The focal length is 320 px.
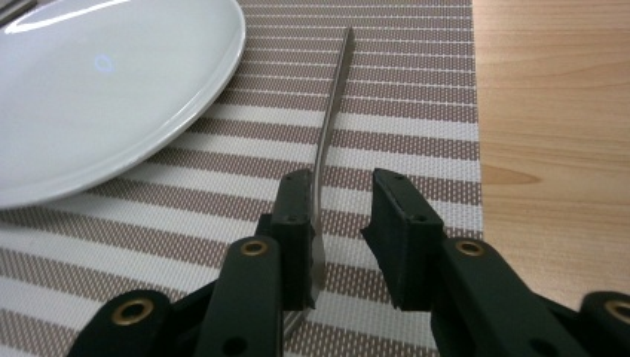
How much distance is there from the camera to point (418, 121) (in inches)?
6.25

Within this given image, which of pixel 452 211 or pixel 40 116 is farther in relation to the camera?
pixel 40 116

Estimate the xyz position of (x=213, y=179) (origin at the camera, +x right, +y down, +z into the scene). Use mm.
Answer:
(-49, 1, 155)

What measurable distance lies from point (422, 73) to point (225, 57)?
110 mm

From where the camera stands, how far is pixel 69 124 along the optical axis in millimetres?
187

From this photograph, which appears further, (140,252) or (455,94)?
(455,94)

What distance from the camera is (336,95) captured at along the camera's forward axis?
17.2 centimetres

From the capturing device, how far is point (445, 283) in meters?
0.072

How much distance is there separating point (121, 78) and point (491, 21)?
0.233 meters

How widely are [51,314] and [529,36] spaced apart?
0.271 meters

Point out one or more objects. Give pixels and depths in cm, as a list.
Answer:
- striped placemat [415,95]: 16.8 cm
- slim metal utensil [332,95]: 17.2 cm
- white plate [95,82]: 20.6 cm

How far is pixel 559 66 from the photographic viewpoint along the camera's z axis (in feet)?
0.547

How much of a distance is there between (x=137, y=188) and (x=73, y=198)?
0.034 metres

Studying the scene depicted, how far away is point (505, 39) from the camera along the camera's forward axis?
0.602 feet

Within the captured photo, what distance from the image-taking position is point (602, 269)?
0.369 feet

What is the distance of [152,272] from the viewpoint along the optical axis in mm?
133

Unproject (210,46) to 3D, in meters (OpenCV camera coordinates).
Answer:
(-0.067, -0.084, 0.206)

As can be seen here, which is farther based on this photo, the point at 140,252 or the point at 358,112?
the point at 358,112
